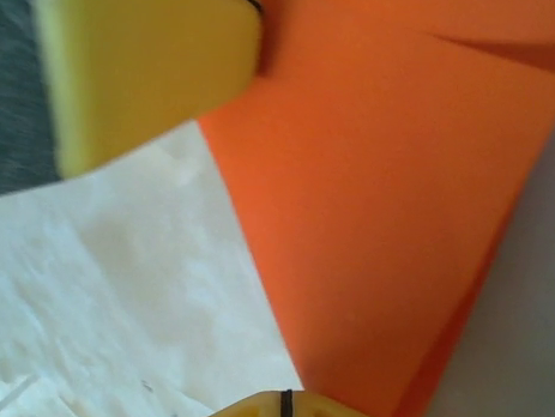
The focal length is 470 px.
What's the distance from my viewpoint to the point at (386, 29)? Answer in inches. Use a full sentence.
Answer: Relative to the camera, the point at (386, 29) sits at a depth of 3.1 inches.
Give me the depth of the point at (267, 29). Answer in inches. Use a full sentence.
Answer: Judging by eye, the point at (267, 29) is 3.5 inches from the camera.
Is the point at (58, 314) farther from the camera than the point at (466, 361)?
Answer: Yes
2.2 inches: is the point at (96, 126) farther than that from the camera?
Answer: Yes
Is the point at (222, 139) less than 2 inches away from where the picture was taken?
Answer: No
the depth at the point at (5, 83)? Answer in inches. Use a full sentence.
Answer: In camera coordinates, the point at (5, 83) has a depth of 2.6 inches.
